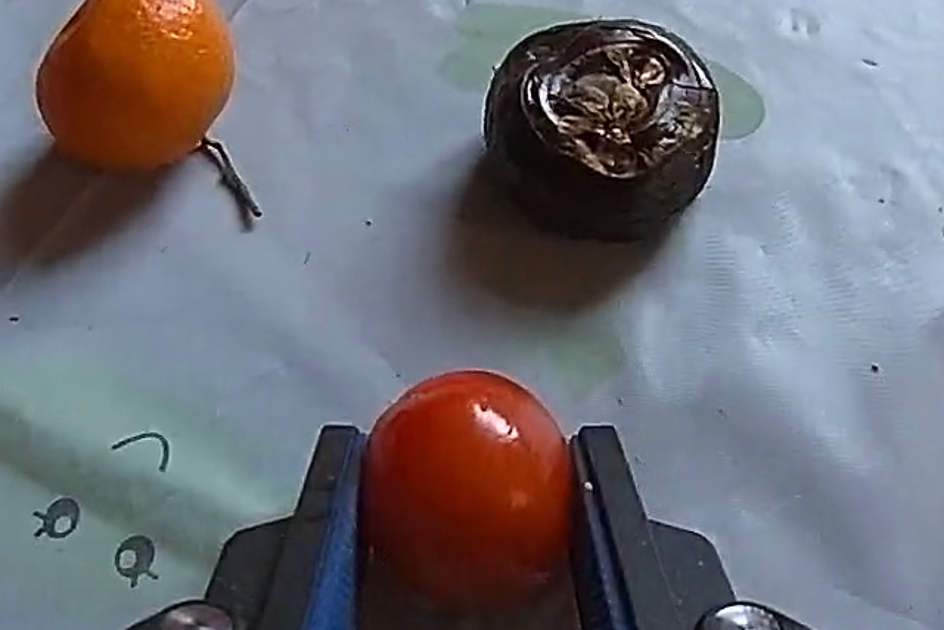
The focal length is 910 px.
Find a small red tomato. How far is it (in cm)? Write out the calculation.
Pixel: (466, 468)
Edge pixels: (362, 489), (571, 489)
Span in the image = 571 - 362 = 209 px
Real span ≈ 2.6 cm
Depth = focal length × real span / span in the image = 910 × 2.6 / 209 = 11.3 cm
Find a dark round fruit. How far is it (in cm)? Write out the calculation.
Pixel: (605, 115)
Edge pixels: (484, 130), (719, 130)
Span in the image = 719 - 484 = 235 px
Real span ≈ 4.0 cm
Depth = focal length × real span / span in the image = 910 × 4.0 / 235 = 15.5 cm
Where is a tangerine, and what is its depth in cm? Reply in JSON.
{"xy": [139, 70], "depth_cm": 15.4}
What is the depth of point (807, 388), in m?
0.133
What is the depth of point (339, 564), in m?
0.094
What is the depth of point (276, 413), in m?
0.136
